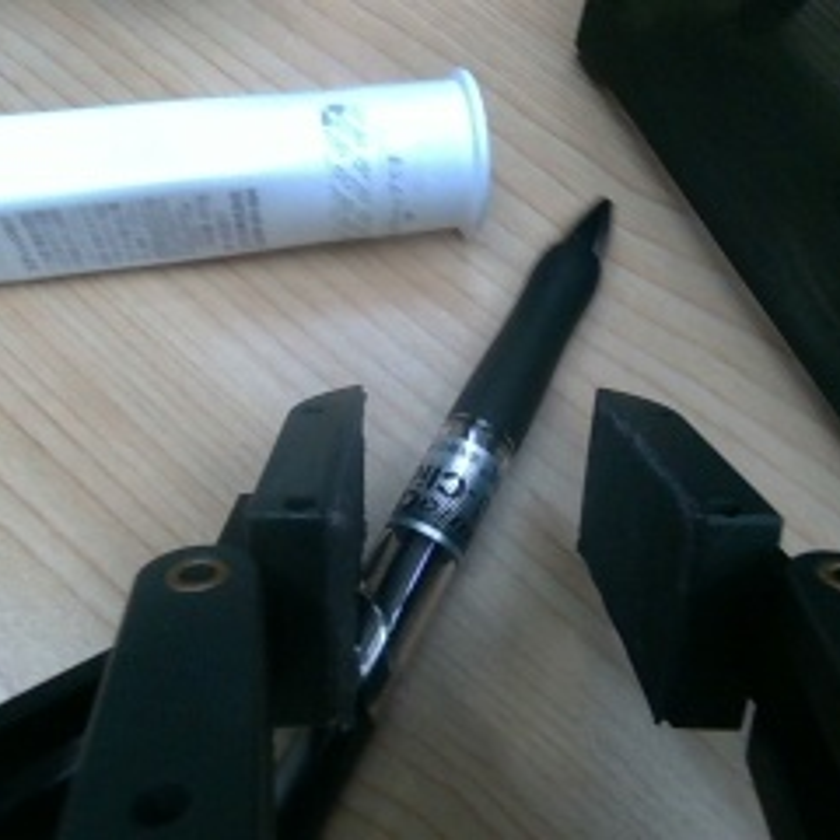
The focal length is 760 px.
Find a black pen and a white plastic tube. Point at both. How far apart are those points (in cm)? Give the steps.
Black pen: pixel (414, 554), depth ≈ 10.4 cm
White plastic tube: pixel (54, 194), depth ≈ 11.1 cm
Difference in the image plane ≈ 7.4 cm
Depth difference = 11.1 - 10.4 = 0.7 cm
Distance = √(difference in the image plane² + depth difference²) = √(7.4² + 0.7²) = 7.4 cm
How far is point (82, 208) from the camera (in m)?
0.113
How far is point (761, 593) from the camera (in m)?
0.070
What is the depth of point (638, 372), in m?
0.129
